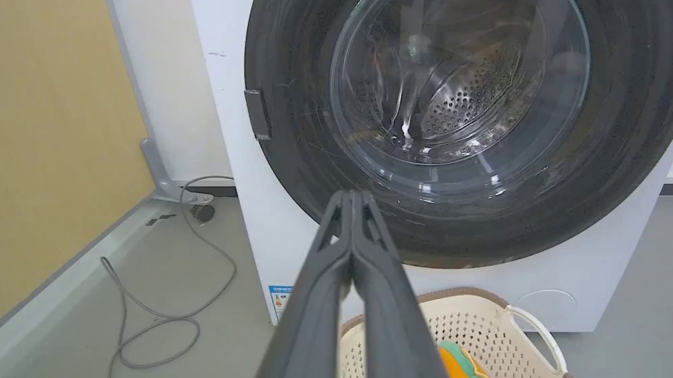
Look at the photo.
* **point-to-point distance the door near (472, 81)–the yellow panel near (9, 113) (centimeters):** 88.7
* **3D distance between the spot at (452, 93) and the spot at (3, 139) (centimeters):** 86.7
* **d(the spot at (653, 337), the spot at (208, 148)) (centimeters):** 124.1
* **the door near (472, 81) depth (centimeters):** 42.4
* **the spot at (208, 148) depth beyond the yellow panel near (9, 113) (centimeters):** 43.7
